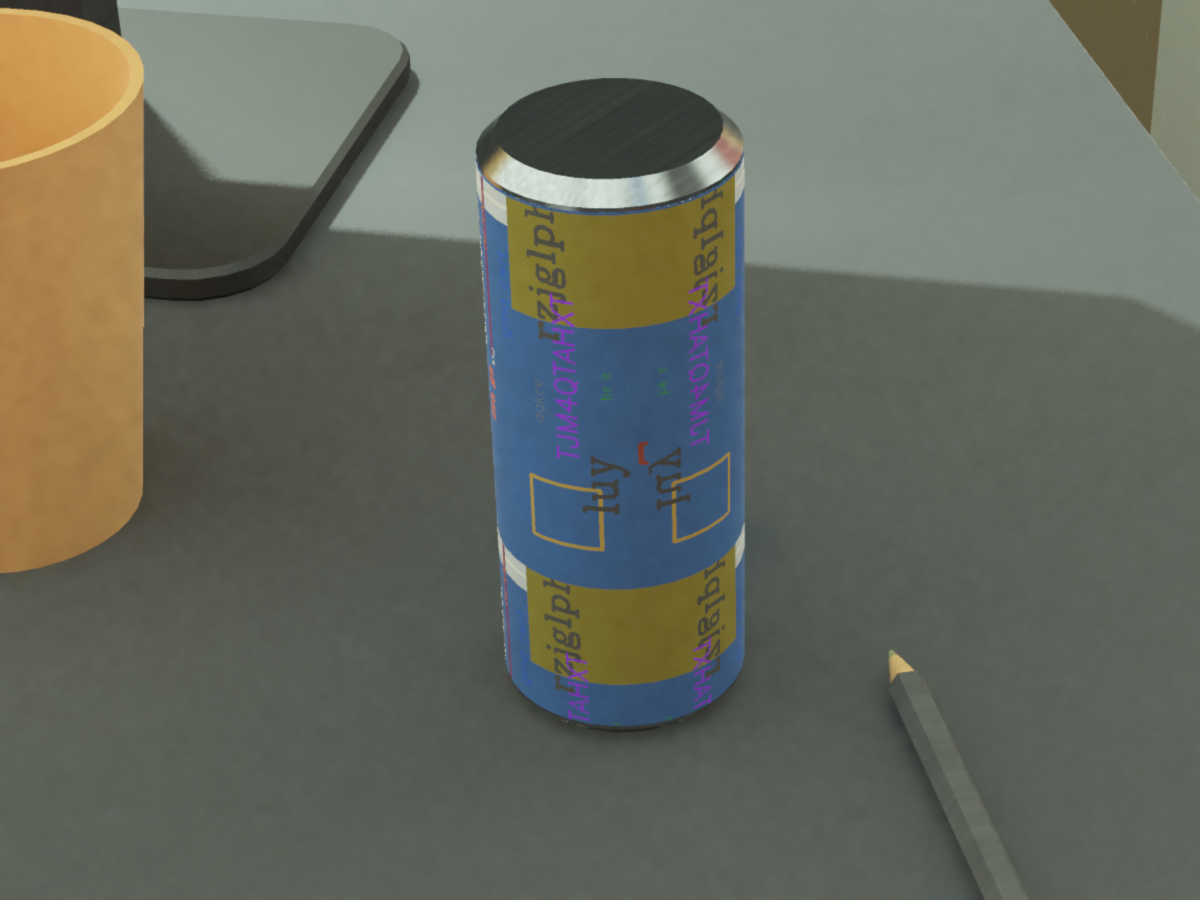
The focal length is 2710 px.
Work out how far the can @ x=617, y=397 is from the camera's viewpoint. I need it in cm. 54
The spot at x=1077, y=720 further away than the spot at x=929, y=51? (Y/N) N
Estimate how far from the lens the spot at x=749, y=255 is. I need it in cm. 76
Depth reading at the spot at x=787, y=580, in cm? 63
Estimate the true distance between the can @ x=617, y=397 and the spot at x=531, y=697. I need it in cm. 9
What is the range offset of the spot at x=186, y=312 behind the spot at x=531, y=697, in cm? 16
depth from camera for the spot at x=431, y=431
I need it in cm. 69
